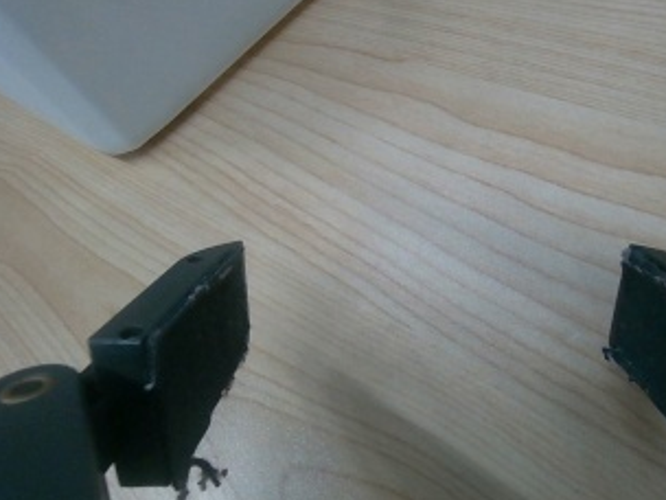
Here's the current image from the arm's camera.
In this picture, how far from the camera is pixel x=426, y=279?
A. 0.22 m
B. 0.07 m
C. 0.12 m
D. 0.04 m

C

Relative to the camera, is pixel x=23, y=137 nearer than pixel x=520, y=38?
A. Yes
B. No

B

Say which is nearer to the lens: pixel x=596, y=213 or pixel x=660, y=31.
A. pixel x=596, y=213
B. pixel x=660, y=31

A

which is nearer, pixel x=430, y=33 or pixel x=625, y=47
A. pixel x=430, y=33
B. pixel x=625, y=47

B

